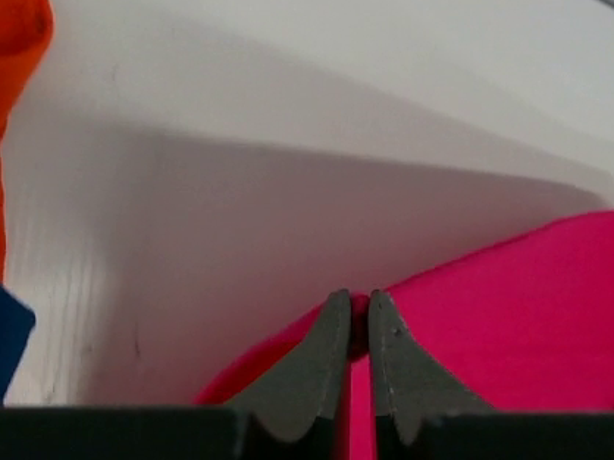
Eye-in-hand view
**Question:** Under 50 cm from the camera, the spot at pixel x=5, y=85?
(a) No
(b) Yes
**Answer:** b

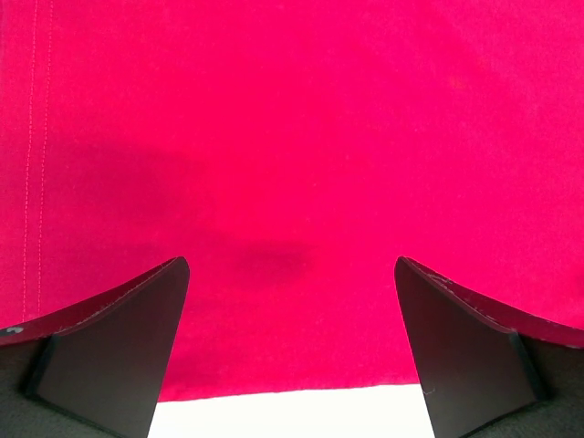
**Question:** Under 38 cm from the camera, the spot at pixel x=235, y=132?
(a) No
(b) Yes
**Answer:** b

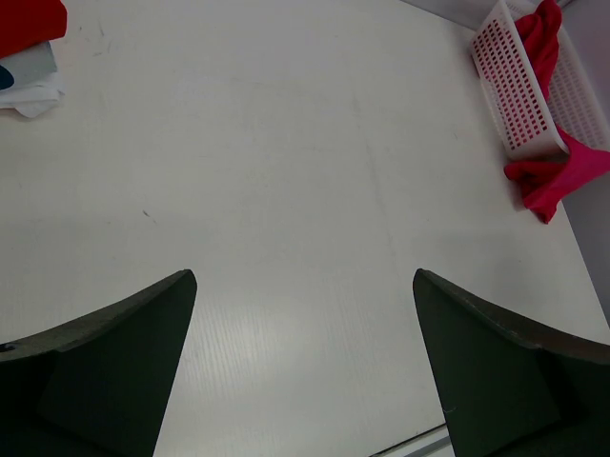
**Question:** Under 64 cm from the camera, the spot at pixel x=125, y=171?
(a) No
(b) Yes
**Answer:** b

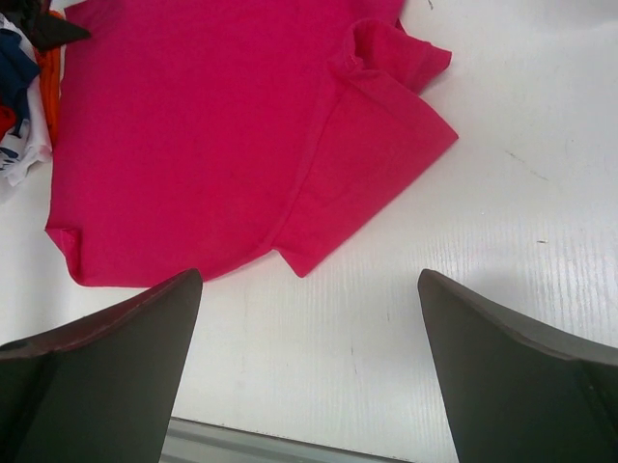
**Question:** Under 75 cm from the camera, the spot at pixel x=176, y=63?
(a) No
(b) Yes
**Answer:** b

